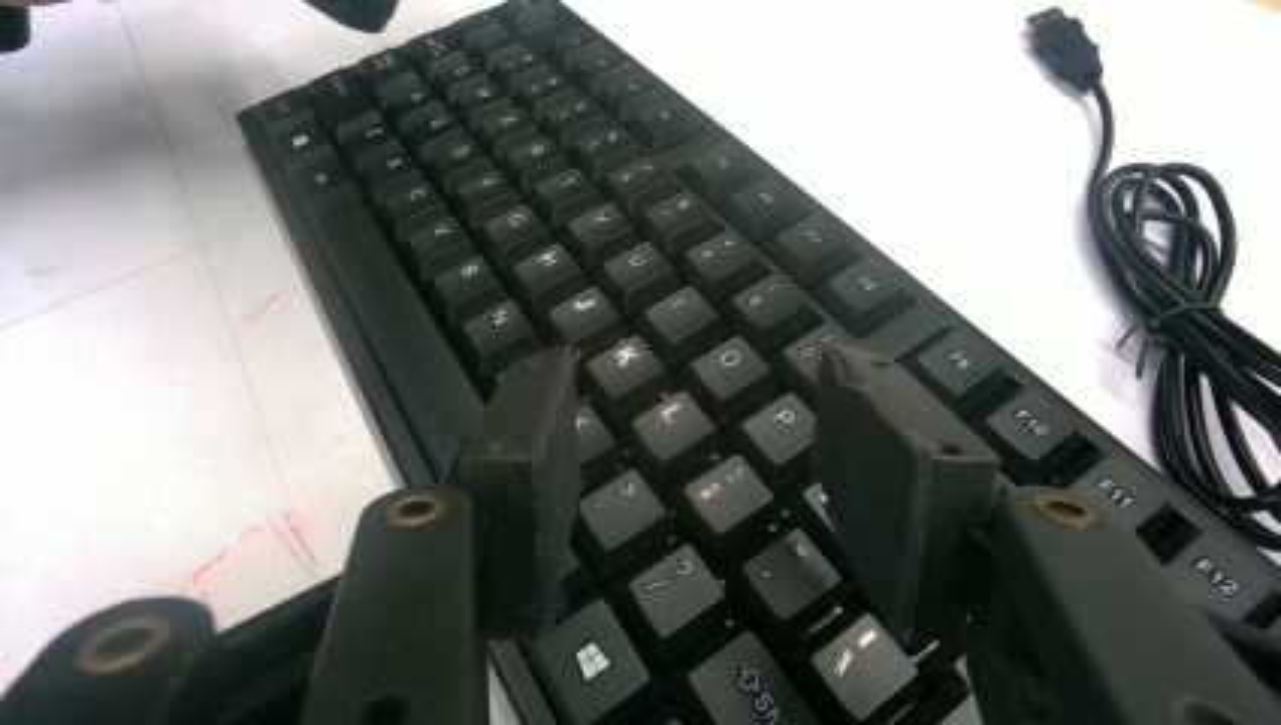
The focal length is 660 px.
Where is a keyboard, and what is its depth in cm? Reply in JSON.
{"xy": [527, 209], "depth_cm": 18.2}
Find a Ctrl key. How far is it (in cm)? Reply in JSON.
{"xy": [741, 687], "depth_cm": 11.1}
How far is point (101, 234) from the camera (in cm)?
21.8
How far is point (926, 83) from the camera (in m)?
0.24
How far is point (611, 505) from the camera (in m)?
0.13
